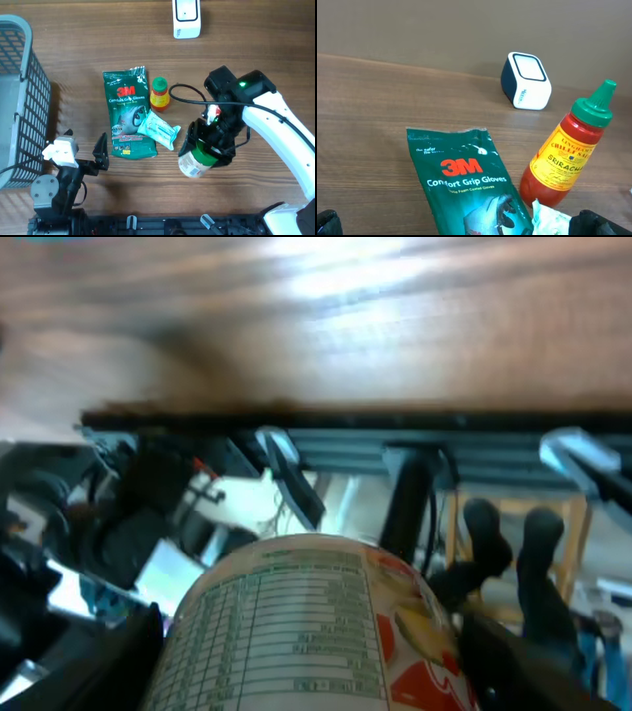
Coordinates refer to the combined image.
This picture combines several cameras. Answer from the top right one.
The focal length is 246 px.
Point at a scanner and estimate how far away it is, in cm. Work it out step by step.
Pixel: (526, 80)
Edge pixels: (500, 78), (550, 84)
Size in pixels = sqrt((550 - 500)^2 + (84 - 78)^2) = 50 px
Actual size: about 11.6 cm
Distance from the camera = focal length * actual size / size in pixels = 246 * 11.6 / 50 = 57.1 cm
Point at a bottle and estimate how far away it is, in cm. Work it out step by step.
Pixel: (566, 157)
Edge pixels: (528, 205), (615, 88)
Size in pixels = sqrt((615 - 528)^2 + (205 - 88)^2) = 146 px
Actual size: about 17.8 cm
Distance from the camera = focal length * actual size / size in pixels = 246 * 17.8 / 146 = 30.0 cm
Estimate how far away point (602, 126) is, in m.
0.25
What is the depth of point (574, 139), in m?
0.27
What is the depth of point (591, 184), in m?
0.40
